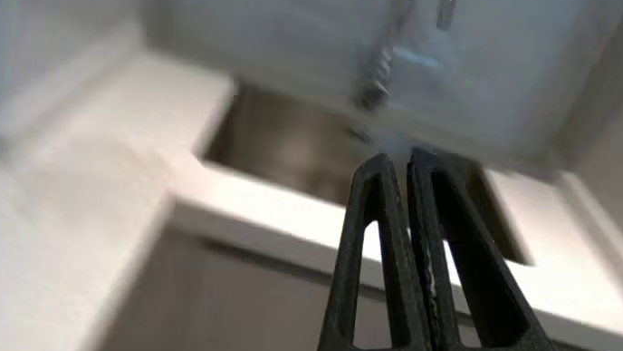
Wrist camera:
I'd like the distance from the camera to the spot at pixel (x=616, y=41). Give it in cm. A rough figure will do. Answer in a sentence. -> The picture puts the spot at pixel (x=616, y=41) at a depth of 111 centimeters.
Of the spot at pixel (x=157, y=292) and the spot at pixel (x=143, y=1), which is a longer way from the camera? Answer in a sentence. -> Of the spot at pixel (x=157, y=292) and the spot at pixel (x=143, y=1), the one farther from the camera is the spot at pixel (x=143, y=1).
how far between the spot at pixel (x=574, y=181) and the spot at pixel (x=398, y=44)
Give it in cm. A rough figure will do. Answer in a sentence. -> Measured point to point, the spot at pixel (x=574, y=181) and the spot at pixel (x=398, y=44) are 44 centimeters apart.
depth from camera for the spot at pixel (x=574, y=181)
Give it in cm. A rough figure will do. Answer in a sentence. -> Along the camera's viewing axis, the spot at pixel (x=574, y=181) is 108 centimeters out.
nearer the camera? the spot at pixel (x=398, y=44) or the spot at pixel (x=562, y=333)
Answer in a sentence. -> Of the spot at pixel (x=562, y=333) and the spot at pixel (x=398, y=44), the one nearer the lens is the spot at pixel (x=562, y=333).
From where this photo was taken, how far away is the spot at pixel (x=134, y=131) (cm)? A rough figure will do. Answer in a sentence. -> The range from the camera to the spot at pixel (x=134, y=131) is 83 centimeters.
